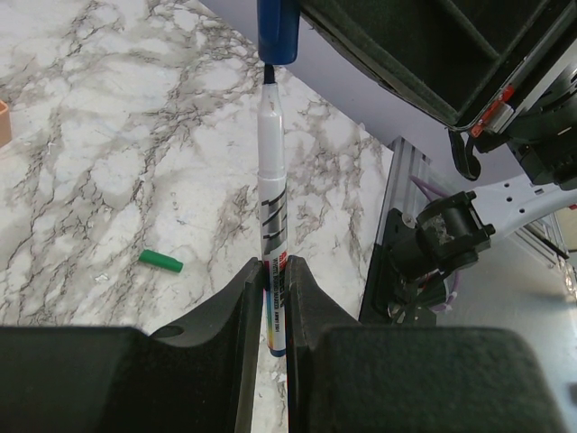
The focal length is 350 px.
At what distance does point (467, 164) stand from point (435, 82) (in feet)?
0.426

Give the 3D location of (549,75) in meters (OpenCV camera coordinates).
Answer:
(0.090, -0.051, 0.123)

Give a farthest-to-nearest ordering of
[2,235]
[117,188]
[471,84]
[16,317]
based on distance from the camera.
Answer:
[117,188]
[2,235]
[16,317]
[471,84]

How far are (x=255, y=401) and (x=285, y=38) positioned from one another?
0.331m

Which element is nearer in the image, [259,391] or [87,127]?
[259,391]

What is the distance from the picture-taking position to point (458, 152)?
22.7cm

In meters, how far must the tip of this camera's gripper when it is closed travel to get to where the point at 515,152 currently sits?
0.216

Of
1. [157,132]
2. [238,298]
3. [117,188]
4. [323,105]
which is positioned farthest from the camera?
[323,105]

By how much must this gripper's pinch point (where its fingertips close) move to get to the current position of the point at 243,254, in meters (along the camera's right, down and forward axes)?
(-0.048, 0.020, 0.259)

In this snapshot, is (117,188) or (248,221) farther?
(248,221)

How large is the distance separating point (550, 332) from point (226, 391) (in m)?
0.812

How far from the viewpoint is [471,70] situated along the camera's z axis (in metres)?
0.116

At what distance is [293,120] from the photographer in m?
0.580

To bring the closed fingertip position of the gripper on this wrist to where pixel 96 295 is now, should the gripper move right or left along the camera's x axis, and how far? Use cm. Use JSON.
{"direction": "left", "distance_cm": 16.6}

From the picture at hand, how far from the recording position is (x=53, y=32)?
0.421 metres

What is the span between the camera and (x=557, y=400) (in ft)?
1.860

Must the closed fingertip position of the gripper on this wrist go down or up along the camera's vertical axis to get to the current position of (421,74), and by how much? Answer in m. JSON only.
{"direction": "up", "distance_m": 0.065}

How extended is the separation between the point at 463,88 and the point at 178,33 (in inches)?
21.17

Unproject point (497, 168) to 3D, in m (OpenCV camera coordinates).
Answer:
(0.413, -0.106, 0.705)

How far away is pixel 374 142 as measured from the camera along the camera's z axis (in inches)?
26.70

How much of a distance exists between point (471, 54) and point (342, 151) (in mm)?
500

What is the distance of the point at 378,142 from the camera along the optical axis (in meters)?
0.689

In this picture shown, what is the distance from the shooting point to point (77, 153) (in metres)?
0.364

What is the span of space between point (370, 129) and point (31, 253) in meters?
0.617

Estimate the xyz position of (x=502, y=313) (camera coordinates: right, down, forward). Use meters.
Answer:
(0.371, 0.162, 0.616)

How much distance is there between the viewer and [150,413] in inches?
1.50

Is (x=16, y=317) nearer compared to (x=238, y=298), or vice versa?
(x=238, y=298)
